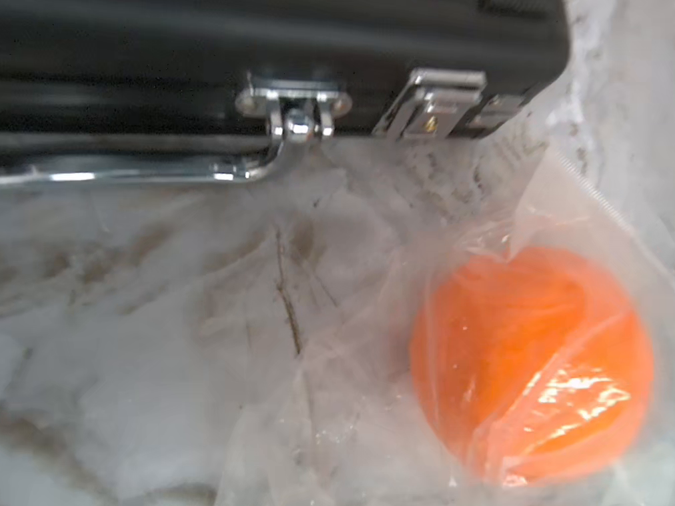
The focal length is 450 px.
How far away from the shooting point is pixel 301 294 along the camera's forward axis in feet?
0.55

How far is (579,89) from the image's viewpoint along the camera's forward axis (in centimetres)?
22.0

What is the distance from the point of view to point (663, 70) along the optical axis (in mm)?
240

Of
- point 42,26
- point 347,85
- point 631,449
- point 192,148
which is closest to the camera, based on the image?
point 42,26

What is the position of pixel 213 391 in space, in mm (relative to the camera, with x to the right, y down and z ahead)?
(-40, 44, 155)

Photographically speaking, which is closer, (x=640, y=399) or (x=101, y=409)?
(x=640, y=399)

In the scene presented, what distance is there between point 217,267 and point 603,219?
0.18 m

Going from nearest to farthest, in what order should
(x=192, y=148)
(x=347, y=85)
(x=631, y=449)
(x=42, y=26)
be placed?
(x=42, y=26)
(x=347, y=85)
(x=192, y=148)
(x=631, y=449)

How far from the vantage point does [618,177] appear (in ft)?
0.71

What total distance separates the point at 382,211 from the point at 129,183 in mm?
88

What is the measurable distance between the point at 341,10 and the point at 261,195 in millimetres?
69

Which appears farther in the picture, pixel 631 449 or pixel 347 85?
pixel 631 449

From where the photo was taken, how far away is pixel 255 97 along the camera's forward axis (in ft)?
0.45

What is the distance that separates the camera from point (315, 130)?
0.14 m

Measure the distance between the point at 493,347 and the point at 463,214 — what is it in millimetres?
80

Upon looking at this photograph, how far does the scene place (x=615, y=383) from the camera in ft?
0.39

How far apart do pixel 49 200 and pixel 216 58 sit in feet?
0.23

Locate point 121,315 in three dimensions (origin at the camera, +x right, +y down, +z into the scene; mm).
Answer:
(-66, 19, 154)

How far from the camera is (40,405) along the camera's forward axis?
145 mm

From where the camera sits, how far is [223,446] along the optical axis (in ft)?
0.50

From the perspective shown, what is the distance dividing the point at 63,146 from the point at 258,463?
4.35 inches

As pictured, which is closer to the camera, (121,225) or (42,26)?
(42,26)

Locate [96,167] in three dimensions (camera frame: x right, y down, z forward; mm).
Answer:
(-72, -24, 154)
